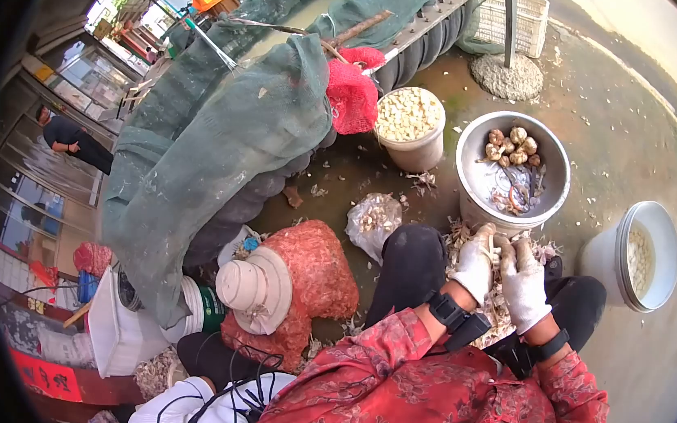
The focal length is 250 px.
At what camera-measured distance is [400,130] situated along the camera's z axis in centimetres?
82.5

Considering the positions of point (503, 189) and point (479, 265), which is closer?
point (479, 265)

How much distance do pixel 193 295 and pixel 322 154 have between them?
89.8 centimetres

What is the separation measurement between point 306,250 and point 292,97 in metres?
0.503

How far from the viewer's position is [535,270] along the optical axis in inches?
10.09

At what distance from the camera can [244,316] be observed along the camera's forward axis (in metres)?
0.755

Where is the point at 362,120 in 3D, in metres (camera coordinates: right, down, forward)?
(0.061, -0.243, 0.640)

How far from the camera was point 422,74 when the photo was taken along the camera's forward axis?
1230 mm

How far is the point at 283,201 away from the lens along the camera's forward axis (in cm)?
120.8

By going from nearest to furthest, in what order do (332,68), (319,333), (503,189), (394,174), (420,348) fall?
(420,348)
(332,68)
(503,189)
(319,333)
(394,174)

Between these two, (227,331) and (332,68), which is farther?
(227,331)

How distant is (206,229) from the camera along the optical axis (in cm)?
74.5

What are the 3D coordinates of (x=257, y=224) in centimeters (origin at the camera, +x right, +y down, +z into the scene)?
(-40.4, 6.7, 120.9)

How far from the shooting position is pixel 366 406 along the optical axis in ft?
0.576

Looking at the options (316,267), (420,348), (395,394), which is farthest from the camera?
(316,267)

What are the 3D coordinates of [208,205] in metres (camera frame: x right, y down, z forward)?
(-0.350, -0.014, 0.612)

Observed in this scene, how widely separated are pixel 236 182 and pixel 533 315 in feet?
2.241

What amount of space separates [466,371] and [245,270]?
656mm

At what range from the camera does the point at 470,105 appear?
1.065 metres

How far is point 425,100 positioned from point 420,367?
827mm

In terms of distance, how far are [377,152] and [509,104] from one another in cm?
76.5

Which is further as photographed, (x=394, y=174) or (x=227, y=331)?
(x=394, y=174)

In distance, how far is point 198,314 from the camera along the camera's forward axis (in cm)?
81.3
